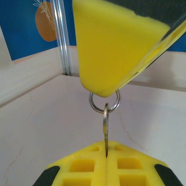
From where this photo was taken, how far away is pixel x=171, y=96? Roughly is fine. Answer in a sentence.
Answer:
Pixel x=171, y=96 appears at a camera distance of 0.50 m.
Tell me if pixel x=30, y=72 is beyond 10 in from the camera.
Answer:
yes
